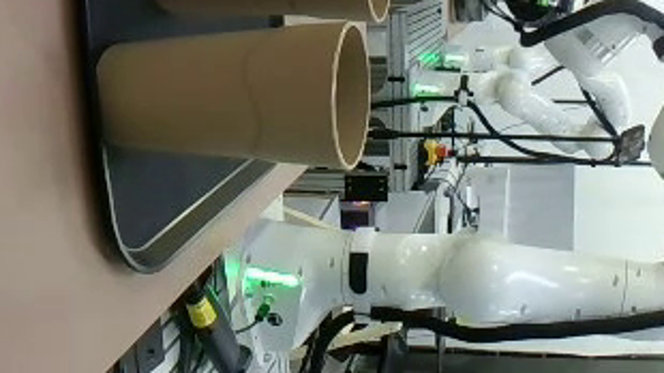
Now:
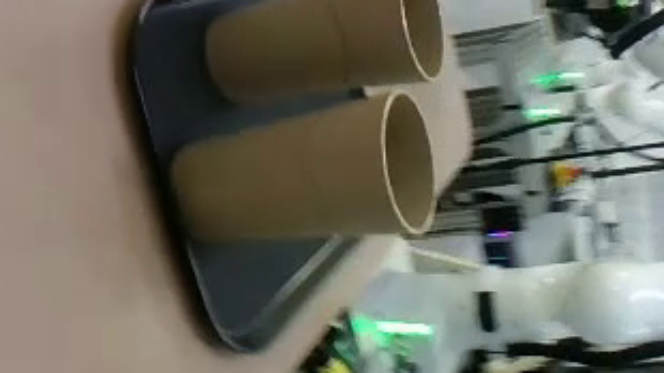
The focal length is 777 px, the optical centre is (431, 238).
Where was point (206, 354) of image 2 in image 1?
[102, 268]
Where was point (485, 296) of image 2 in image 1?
[357, 257]
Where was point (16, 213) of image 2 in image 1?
out of view
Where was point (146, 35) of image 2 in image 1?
out of view
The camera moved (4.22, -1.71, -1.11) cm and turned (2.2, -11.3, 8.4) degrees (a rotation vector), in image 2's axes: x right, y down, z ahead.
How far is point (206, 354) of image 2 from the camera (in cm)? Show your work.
Same point in image 1: (102, 268)
Lens distortion: too large to triangulate
Depth ≈ 51.3 cm
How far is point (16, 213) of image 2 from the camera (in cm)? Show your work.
Same point in image 1: out of view, so can't triangulate
Depth ≈ 36.1 cm
